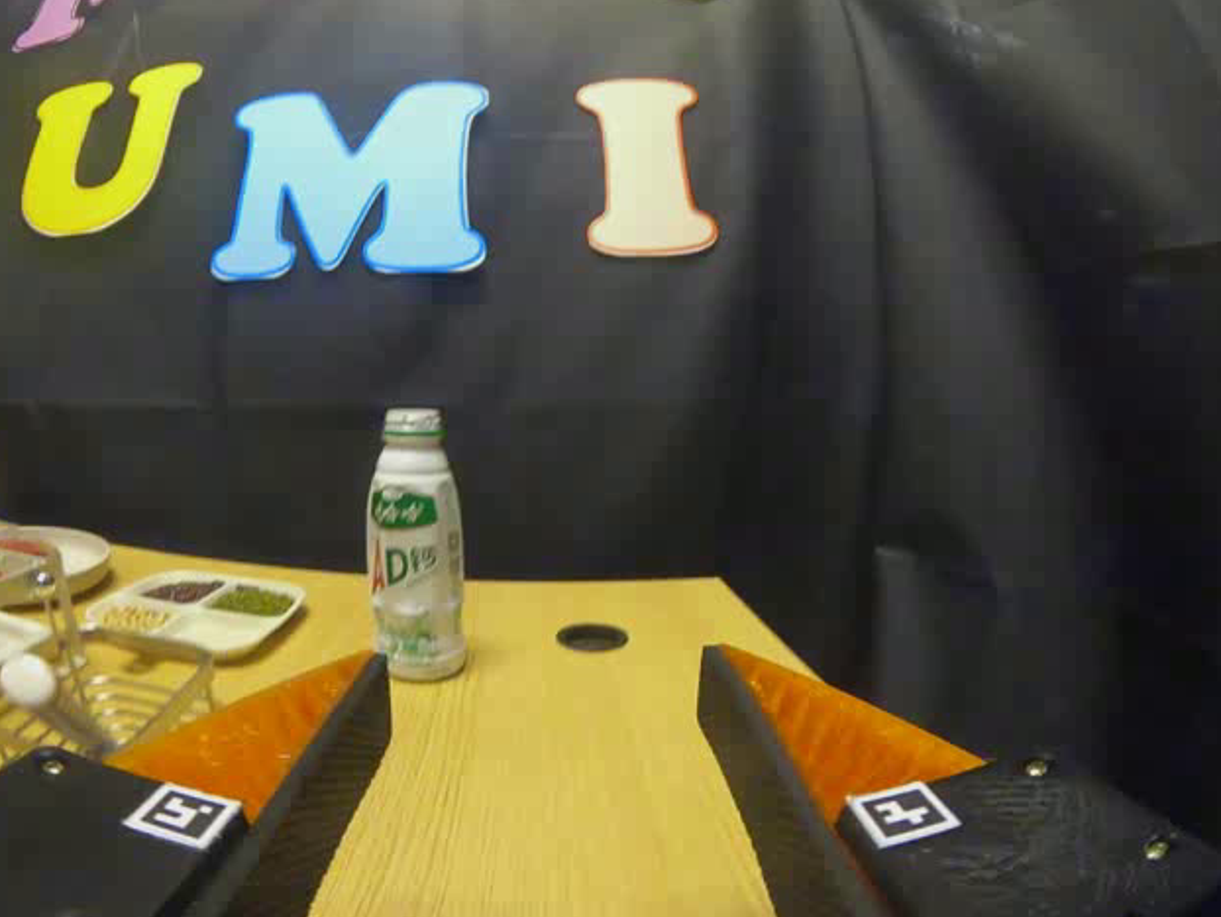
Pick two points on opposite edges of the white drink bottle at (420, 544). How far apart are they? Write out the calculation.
Actual span ~ 5.7 cm
Edge pixels: (368, 548), (462, 542)
Span in pixels = sqrt((462 - 368)**2 + (548 - 542)**2) = 94 px
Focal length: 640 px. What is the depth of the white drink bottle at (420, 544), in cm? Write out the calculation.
Depth = focal length * actual span / span in pixels = 640 * 5.7 / 94 = 38.8 cm
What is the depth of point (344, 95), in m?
0.71
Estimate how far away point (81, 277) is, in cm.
66.5
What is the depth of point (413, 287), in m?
0.72
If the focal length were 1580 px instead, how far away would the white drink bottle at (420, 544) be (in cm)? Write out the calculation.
Depth = focal length * actual span / span in pixels = 1580 * 5.7 / 94 = 95.8 cm
